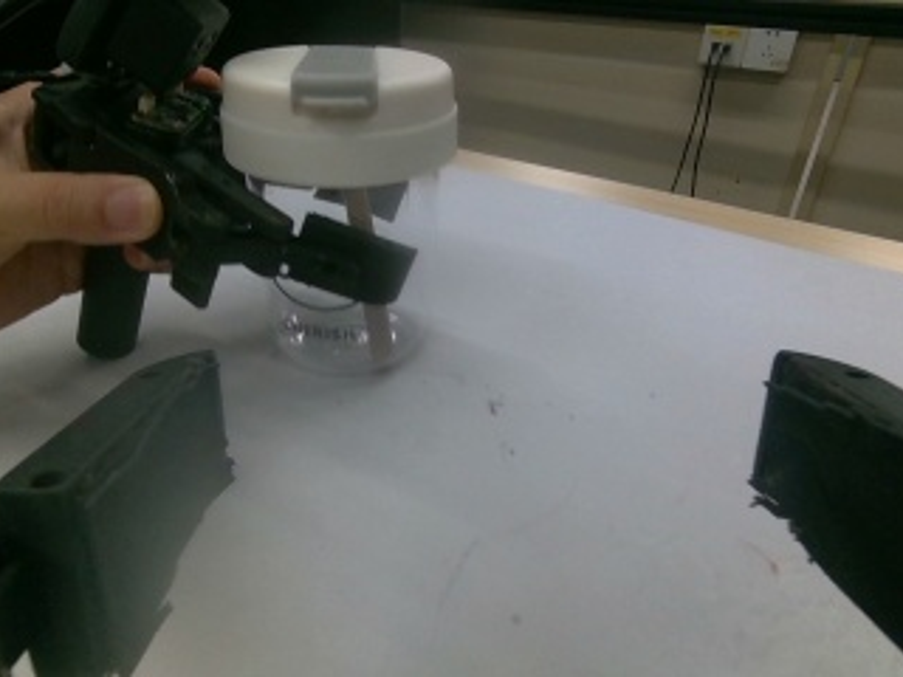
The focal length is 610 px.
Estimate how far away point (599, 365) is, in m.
0.26
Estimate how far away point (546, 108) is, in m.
1.51
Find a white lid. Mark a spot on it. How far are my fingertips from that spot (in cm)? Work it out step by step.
Where the fingertips would meet: pixel (481, 385), depth ≈ 11.2 cm
White lid: pixel (337, 119), depth ≈ 17.7 cm
Forward = object depth - fingertip depth = 17.7 - 11.2 = 6.5 cm
Right of the fingertips ≈ -3.6 cm
Down from the fingertips ≈ -7.2 cm
Straight-line distance = √(forward² + right² + down²) = √(6.5² + (-3.6)² + (-7.2)²) = 10.3 cm
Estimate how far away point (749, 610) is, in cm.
16.4
